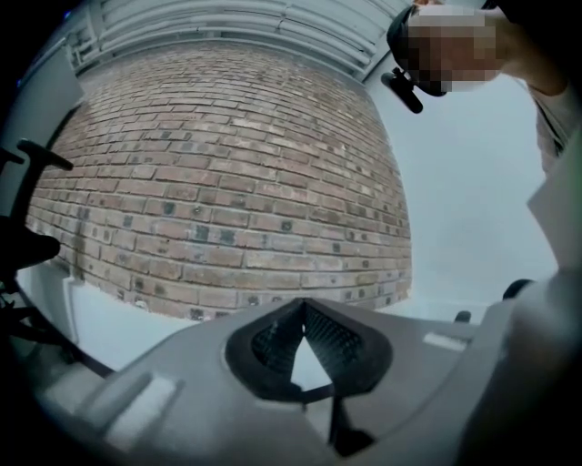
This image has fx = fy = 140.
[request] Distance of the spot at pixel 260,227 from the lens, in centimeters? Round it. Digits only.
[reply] 41
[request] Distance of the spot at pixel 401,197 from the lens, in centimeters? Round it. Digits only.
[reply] 71
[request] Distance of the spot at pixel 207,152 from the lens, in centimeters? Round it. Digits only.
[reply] 38
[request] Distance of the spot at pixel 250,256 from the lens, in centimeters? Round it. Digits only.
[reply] 38
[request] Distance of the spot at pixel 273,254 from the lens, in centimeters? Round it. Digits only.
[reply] 41
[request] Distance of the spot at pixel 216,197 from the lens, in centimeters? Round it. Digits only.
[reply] 38
